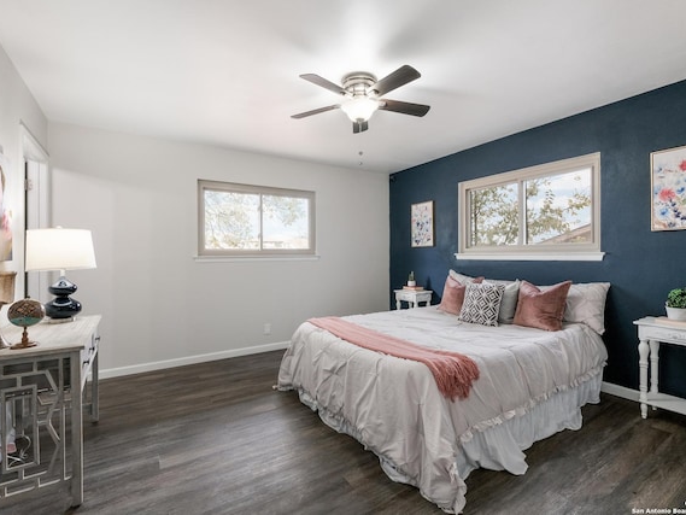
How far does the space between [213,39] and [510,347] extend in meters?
2.68

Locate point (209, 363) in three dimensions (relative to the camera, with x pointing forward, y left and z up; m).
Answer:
(4.07, 1.51, -1.20)

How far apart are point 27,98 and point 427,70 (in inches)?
118

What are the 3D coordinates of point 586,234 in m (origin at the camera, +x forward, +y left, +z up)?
(3.31, -2.29, 0.21)

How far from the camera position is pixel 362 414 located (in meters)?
2.24

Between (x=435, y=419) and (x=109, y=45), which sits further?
(x=109, y=45)

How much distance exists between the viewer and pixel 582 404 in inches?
110

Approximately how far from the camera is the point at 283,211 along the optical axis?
4.74m

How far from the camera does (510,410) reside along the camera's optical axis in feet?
7.02

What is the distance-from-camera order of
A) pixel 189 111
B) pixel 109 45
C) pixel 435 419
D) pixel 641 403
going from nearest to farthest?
pixel 435 419, pixel 109 45, pixel 641 403, pixel 189 111

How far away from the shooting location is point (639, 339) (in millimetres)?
2648

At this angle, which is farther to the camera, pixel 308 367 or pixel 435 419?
pixel 308 367

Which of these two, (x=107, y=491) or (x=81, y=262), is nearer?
(x=107, y=491)

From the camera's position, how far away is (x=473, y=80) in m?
2.60

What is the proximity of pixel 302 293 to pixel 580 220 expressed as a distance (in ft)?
10.8

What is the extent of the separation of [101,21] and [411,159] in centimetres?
361

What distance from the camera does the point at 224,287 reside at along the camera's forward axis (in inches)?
168

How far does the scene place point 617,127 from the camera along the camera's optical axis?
9.84 ft

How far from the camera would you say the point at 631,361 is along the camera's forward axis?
9.65ft

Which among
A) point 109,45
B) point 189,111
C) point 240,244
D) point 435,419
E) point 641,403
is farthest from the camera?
point 240,244

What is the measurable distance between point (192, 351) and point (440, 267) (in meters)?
3.21

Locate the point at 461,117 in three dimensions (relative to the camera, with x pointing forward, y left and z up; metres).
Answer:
(3.33, -1.11, 1.31)

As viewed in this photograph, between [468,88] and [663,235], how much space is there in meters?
1.91
